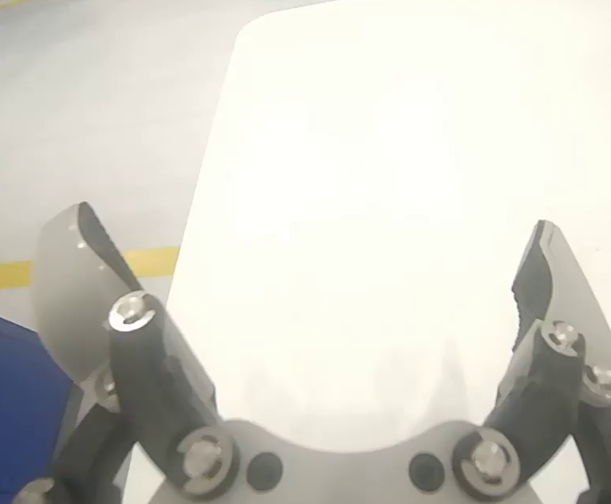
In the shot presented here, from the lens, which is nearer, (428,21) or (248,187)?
(248,187)

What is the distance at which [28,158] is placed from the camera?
183.0 cm

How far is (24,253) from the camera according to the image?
1507 millimetres

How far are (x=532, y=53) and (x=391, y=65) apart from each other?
14.7 centimetres

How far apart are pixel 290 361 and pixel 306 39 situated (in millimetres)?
390

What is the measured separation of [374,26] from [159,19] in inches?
90.28

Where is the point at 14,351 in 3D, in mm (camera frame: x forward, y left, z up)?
(871, 611, -208)

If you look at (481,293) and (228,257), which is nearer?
(481,293)

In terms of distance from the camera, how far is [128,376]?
0.259 feet

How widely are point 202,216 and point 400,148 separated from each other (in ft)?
0.62

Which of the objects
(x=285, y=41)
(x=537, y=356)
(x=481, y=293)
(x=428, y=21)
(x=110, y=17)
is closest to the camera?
(x=537, y=356)

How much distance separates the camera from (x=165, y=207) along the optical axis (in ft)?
4.67

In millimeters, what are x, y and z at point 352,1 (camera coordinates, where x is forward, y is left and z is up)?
(469, -61, 334)

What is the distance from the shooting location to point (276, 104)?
1.328ft

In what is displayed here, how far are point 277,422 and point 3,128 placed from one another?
2.48 metres

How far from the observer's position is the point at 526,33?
360mm

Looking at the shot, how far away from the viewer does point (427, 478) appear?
0.06m

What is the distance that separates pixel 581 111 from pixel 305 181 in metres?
0.25

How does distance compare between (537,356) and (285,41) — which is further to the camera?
(285,41)

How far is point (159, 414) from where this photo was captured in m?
0.07

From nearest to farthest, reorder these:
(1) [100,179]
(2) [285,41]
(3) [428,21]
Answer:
(3) [428,21] < (2) [285,41] < (1) [100,179]

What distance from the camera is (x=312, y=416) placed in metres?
0.24

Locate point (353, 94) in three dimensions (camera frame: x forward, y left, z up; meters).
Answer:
(0.381, -0.050, 0.164)
